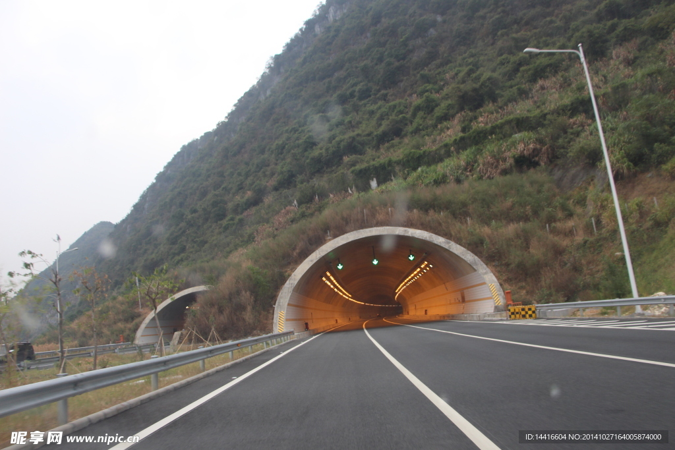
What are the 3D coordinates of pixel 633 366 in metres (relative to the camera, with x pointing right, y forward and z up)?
(4.01, 6.04, -1.92)

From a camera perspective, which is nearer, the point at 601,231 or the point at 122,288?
the point at 601,231

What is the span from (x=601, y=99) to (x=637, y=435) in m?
38.4

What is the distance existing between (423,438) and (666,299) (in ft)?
44.4

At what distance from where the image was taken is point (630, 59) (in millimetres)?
42906

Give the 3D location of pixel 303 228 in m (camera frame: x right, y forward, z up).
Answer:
(-2.79, 36.56, -0.27)

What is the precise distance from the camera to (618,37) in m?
48.6

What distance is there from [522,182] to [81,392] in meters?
33.6

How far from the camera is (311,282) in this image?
32.4m

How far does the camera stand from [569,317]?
19.4m

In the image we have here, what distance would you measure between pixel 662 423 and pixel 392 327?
24.1 metres

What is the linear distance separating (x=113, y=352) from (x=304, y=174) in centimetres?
4797

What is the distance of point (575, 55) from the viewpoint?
52.8m

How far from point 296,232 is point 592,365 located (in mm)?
30833

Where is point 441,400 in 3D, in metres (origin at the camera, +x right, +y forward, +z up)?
(1.23, 5.24, -2.07)

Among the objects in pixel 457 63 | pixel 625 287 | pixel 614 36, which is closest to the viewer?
pixel 625 287

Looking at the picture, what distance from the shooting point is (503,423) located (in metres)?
4.08

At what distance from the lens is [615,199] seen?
706 inches

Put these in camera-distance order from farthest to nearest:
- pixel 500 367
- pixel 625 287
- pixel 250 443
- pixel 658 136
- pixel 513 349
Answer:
pixel 658 136 > pixel 625 287 > pixel 513 349 > pixel 500 367 > pixel 250 443

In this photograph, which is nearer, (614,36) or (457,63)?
(614,36)

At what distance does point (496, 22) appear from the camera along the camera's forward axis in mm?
74312

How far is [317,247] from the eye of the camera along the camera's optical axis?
115ft
